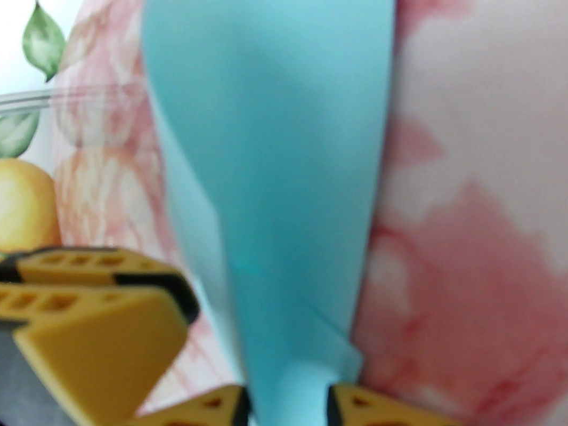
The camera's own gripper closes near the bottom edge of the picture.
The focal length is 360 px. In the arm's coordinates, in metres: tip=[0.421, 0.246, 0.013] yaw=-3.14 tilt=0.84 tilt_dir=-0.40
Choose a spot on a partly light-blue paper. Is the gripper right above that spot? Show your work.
Partly light-blue paper: pixel (267, 67)
Spot straight below the gripper: (322, 393)
Error right in the picture ≈ -0.014 m
Error up in the picture ≈ 0.091 m
Picture right, in the arm's axes = (cos(yaw), sin(yaw)) = (cos(-3.14), sin(-3.14)) = (-1.000, -0.002)
Picture up, in the arm's axes = (-sin(yaw), cos(yaw)) = (0.002, -1.000)
Move = error right × picture right + error up × picture up = -0.014 × (-1.000, -0.002) + 0.091 × (0.002, -1.000) = (0.014, -0.091) m
Target = tip + move = (0.421, 0.246) + (0.014, -0.091) = (0.435, 0.155) m
Distance to move = √(0.014² + (-0.091)²) = 0.092 m
Lined up (within 0.02 m)? 0.092 ≥ 0.02, so no
